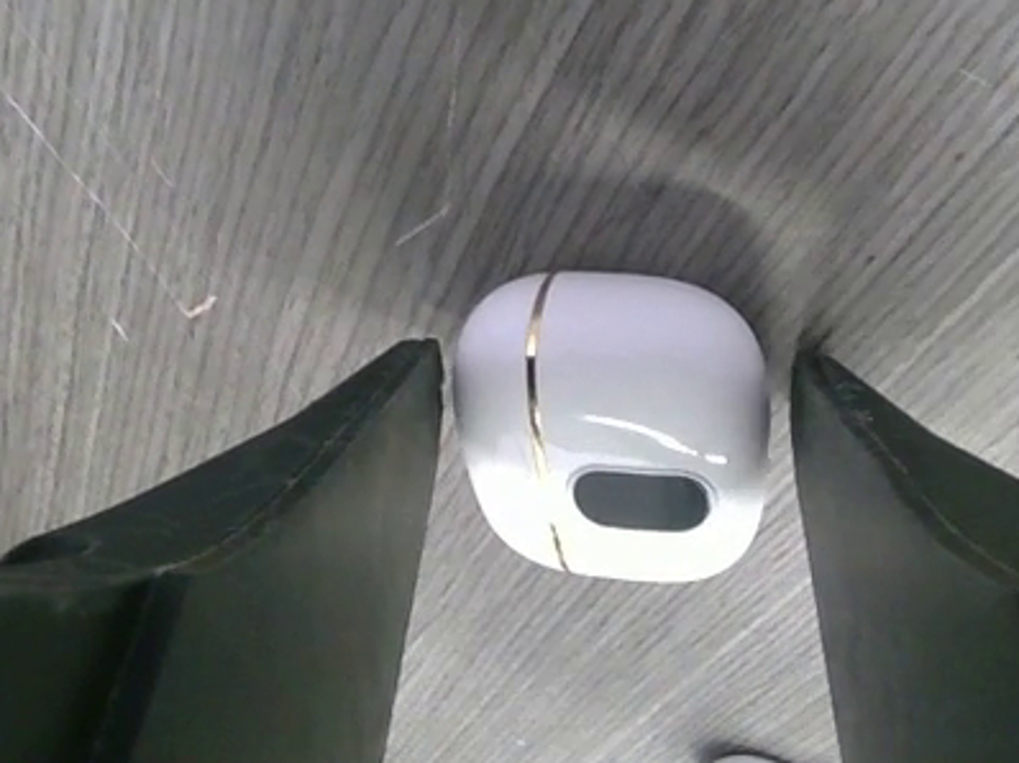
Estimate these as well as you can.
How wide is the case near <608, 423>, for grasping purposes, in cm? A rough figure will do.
approx. 4 centimetres
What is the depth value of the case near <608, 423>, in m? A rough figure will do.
approx. 0.13 metres
